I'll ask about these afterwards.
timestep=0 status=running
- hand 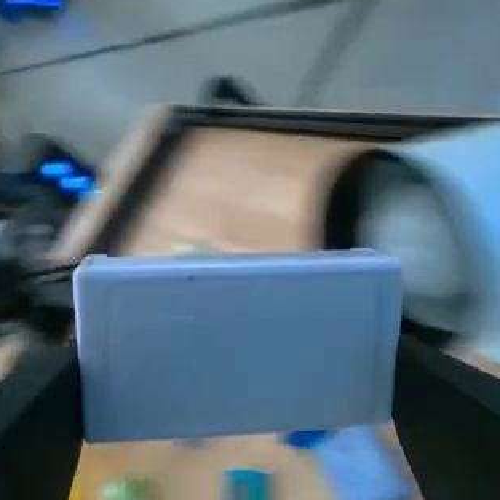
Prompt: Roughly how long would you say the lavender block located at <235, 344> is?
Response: 6.1cm.

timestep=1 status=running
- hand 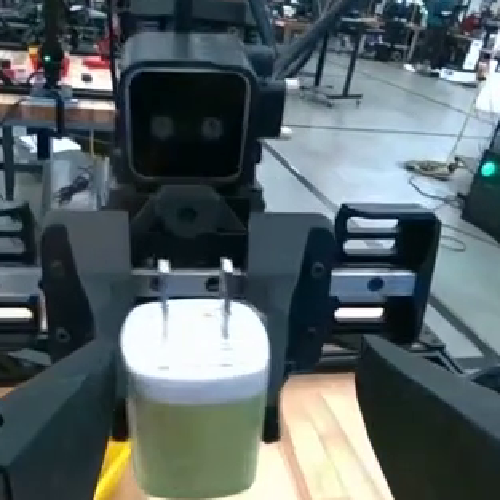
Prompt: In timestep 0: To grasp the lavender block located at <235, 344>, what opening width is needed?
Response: 3.5cm.

